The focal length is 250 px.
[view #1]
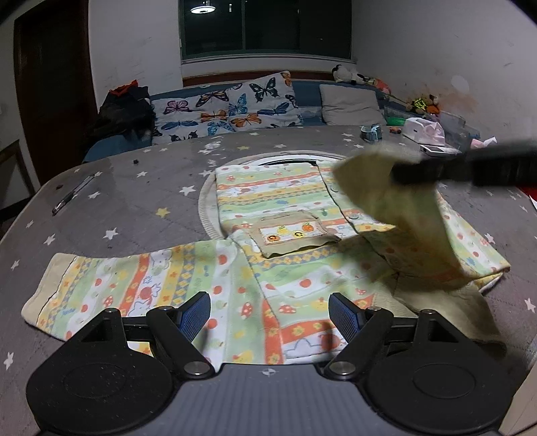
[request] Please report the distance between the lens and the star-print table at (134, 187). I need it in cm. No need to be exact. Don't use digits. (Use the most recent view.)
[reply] thirty-seven centimetres
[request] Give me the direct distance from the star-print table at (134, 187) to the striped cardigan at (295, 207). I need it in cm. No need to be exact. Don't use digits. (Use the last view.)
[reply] twenty-seven centimetres
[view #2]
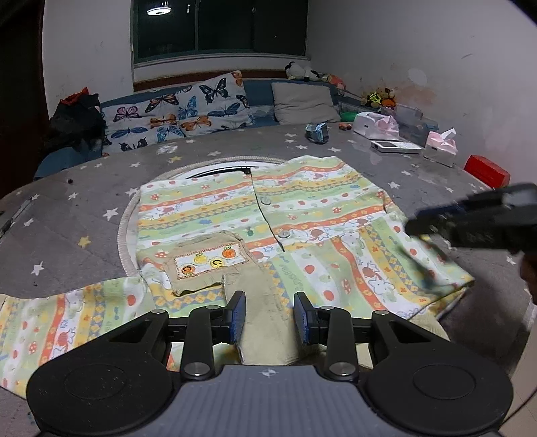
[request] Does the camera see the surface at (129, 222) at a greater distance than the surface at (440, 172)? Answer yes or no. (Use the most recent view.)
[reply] no
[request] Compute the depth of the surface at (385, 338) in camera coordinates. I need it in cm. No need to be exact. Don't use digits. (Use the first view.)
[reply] eight centimetres
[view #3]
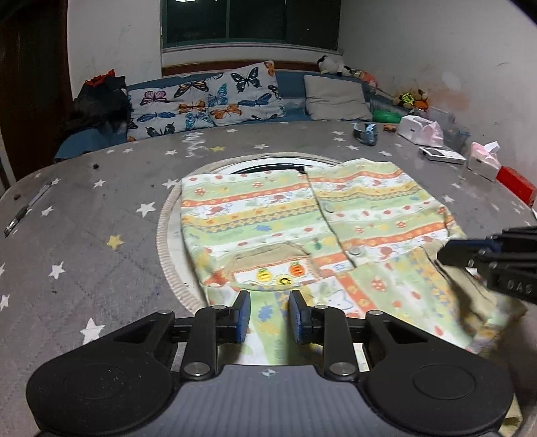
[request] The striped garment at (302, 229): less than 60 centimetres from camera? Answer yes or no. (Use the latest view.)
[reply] yes
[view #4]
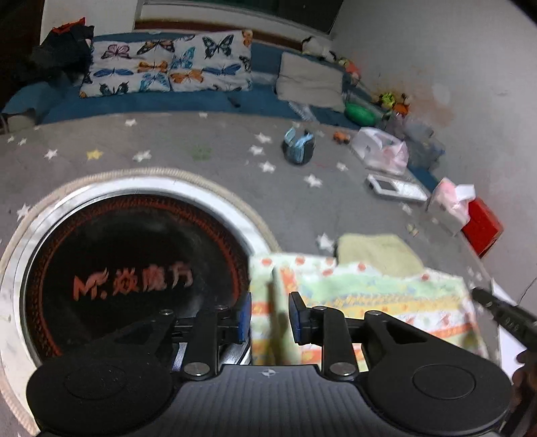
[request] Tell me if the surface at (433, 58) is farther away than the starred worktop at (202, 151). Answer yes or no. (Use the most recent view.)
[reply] yes
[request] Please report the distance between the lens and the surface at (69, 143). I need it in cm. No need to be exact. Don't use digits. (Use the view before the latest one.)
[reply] ninety-three centimetres
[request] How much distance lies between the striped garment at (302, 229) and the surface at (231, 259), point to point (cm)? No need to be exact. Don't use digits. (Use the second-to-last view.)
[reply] eight centimetres
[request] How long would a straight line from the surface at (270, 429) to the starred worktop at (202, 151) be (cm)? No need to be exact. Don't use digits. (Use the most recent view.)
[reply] thirty-five centimetres
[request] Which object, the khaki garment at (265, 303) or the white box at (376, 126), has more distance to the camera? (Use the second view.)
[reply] the white box
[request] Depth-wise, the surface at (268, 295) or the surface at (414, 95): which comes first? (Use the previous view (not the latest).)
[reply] the surface at (268, 295)
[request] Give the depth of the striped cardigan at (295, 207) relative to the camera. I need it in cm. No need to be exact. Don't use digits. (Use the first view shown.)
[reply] thirty-one centimetres
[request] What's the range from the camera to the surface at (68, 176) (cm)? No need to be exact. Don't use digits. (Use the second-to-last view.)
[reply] thirty-five centimetres
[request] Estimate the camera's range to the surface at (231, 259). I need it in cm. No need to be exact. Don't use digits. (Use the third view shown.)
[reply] twenty-one centimetres
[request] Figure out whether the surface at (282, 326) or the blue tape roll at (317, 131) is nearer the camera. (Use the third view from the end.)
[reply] the surface at (282, 326)
